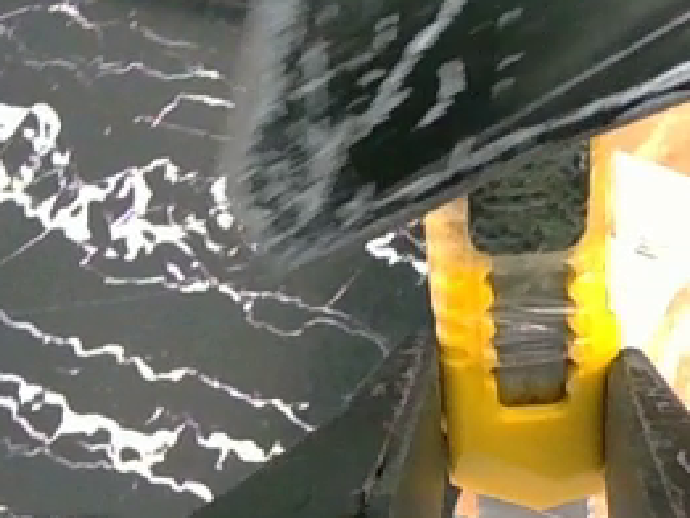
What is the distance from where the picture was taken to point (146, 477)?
52.7 centimetres

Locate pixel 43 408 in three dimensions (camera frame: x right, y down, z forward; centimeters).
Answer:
(-14.6, 7.4, 55.1)

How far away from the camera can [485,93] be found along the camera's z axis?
0.09 metres

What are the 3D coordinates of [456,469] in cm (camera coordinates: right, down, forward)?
(1.5, 2.9, 14.1)

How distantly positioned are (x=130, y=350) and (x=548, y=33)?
1.515 ft

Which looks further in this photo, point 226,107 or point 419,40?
point 226,107

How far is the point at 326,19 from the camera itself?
9.0cm

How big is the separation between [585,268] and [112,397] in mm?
440

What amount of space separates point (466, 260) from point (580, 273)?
14 mm

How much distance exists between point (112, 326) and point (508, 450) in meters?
0.42

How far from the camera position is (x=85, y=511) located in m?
0.54

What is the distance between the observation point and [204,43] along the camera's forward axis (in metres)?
0.52

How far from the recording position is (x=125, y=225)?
0.54 metres

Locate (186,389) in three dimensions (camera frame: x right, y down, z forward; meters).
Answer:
(-0.073, 0.062, 0.520)

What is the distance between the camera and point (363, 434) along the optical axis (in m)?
0.10

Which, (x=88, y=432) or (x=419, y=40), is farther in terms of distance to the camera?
(x=88, y=432)

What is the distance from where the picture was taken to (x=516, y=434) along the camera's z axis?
13.6cm

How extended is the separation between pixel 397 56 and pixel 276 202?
0.02m

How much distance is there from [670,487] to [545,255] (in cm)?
4.1

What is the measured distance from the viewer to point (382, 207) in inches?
3.95
